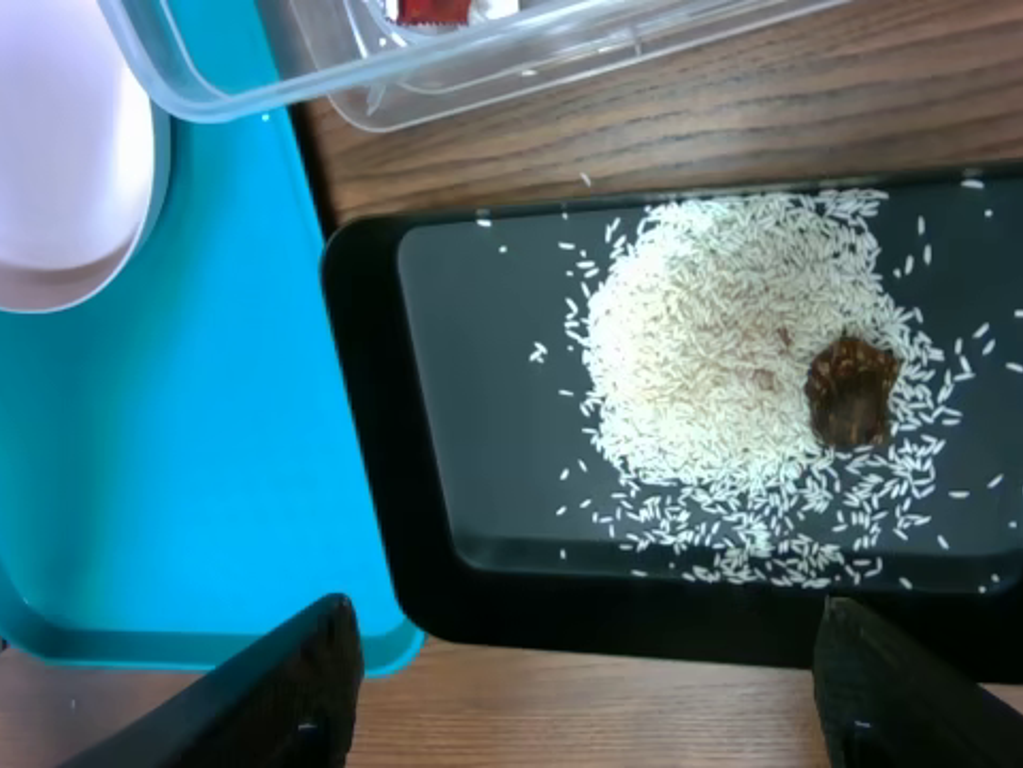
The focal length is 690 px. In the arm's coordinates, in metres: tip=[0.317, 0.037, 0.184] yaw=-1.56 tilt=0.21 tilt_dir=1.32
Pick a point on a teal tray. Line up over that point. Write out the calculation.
Teal tray: at (137, 483)
Going straight down, the gripper lands at: (685, 299)
Gap right in the image ≈ -0.284 m
Gap up in the image ≈ -0.119 m
Image right, in the arm's axes = (cos(yaw), sin(yaw)) = (cos(-1.56), sin(-1.56)) = (0.011, -1.000)
Image up, in the arm's axes = (-sin(yaw), cos(yaw)) = (1.000, 0.011)
Move = gap right × image right + gap up × image up = -0.284 × (0.011, -1.000) + (-0.119) × (1.000, 0.011) = (-0.122, 0.283) m
Goal = tip + move = (0.317, 0.037) + (-0.122, 0.283) = (0.195, 0.320) m
Distance to move = √((-0.122)² + 0.283²) = 0.308 m
Lined up before moving (within 0.02 m)? 0.308 ≥ 0.02, so no
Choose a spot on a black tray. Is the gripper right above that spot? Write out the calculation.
Black tray: at (442, 301)
Going straight down, the gripper lands at: (685, 299)
Gap right in the image ≈ -0.101 m
Gap up in the image ≈ -0.008 m
Image right, in the arm's axes = (cos(yaw), sin(yaw)) = (cos(-1.56), sin(-1.56)) = (0.011, -1.000)
Image up, in the arm's axes = (-sin(yaw), cos(yaw)) = (1.000, 0.011)
Move = gap right × image right + gap up × image up = -0.101 × (0.011, -1.000) + (-0.008) × (1.000, 0.011) = (-0.009, 0.101) m
Goal = tip + move = (0.317, 0.037) + (-0.009, 0.101) = (0.308, 0.138) m
Distance to move = √((-0.009)² + 0.101²) = 0.101 m
Lined up (within 0.02 m)? 0.101 ≥ 0.02, so no
